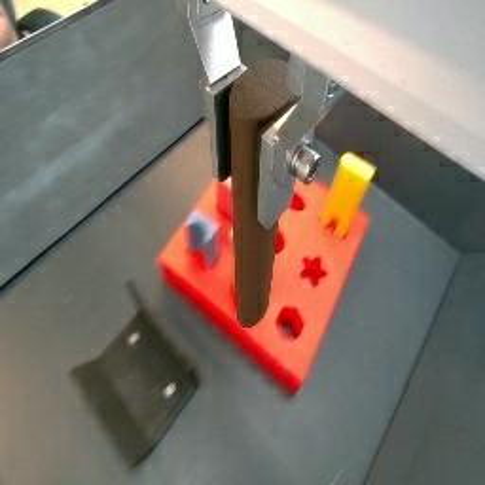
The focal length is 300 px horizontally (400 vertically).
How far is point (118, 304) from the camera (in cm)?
43.8
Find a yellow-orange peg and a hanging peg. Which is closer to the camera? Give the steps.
Yellow-orange peg: pixel (349, 192), depth ≈ 38.6 cm
Hanging peg: pixel (252, 209), depth ≈ 15.5 cm
Depths: 15.5 < 38.6
Answer: hanging peg
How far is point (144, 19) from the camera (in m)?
0.54
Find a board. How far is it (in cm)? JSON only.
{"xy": [287, 323], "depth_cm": 42.0}
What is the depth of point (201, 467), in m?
0.36
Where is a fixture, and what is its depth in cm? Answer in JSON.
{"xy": [133, 368], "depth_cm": 39.5}
